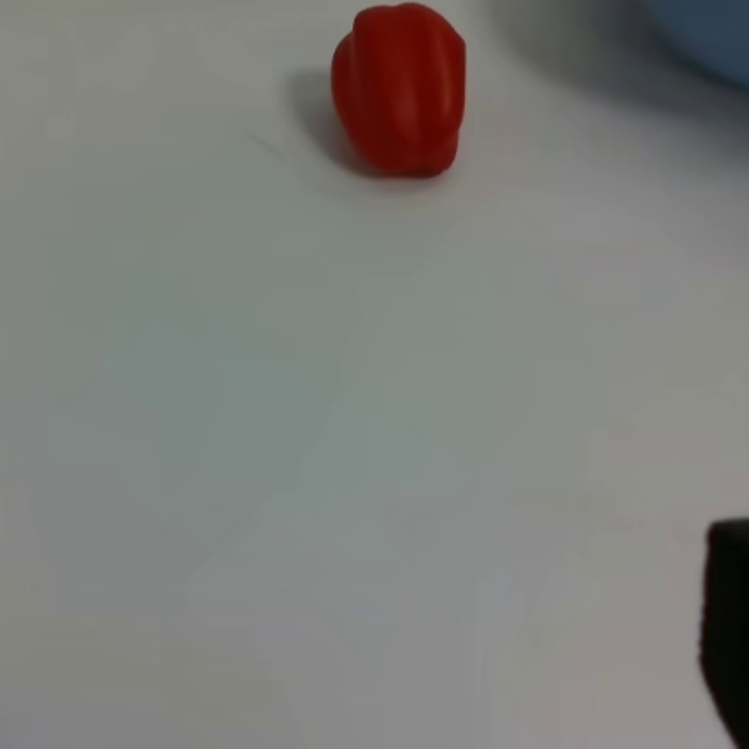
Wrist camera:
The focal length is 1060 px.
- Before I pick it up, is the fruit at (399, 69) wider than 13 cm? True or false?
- False
